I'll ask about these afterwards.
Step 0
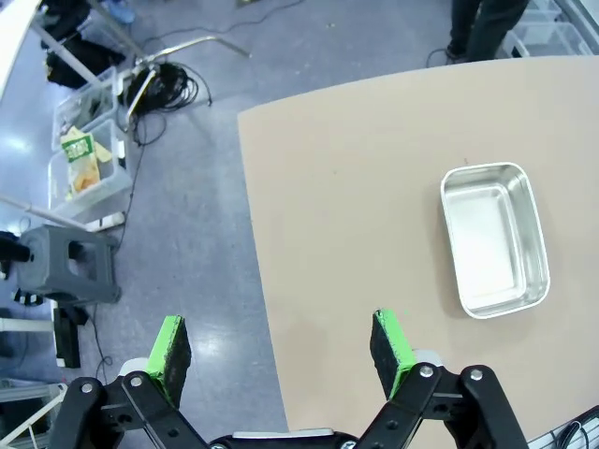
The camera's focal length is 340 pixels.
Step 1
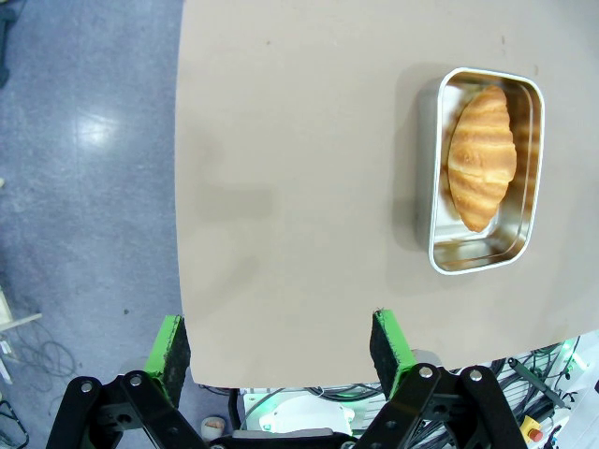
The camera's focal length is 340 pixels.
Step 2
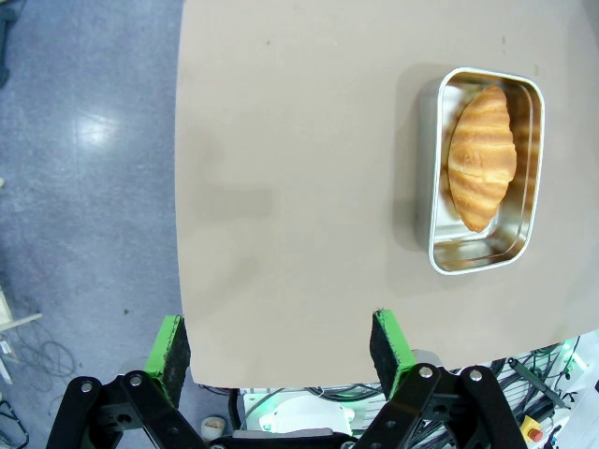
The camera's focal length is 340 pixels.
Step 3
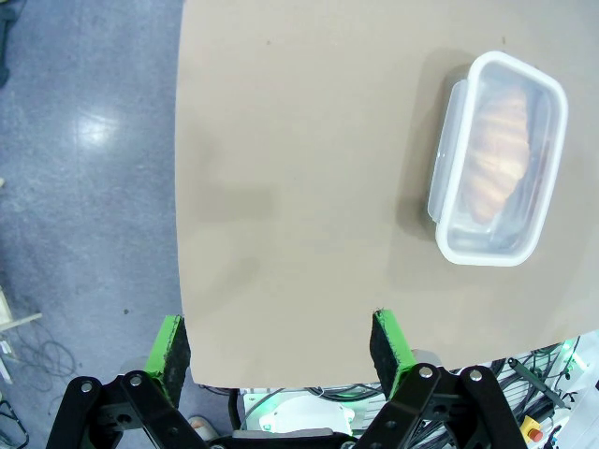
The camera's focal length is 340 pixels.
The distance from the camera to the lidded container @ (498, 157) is 32.1 centimetres.
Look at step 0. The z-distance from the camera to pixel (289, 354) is 44.0 centimetres.
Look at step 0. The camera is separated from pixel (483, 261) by 40.8 centimetres.
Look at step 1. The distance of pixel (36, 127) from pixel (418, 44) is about 135.7 centimetres.
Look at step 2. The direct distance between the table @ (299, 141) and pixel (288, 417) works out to 53.5 centimetres.
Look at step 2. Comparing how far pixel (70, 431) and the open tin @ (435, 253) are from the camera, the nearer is pixel (70, 431).
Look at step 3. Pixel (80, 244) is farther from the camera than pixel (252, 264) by 85.7 centimetres.
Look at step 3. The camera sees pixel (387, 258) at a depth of 35.0 centimetres.
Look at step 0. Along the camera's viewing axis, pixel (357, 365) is 41.8 centimetres out.
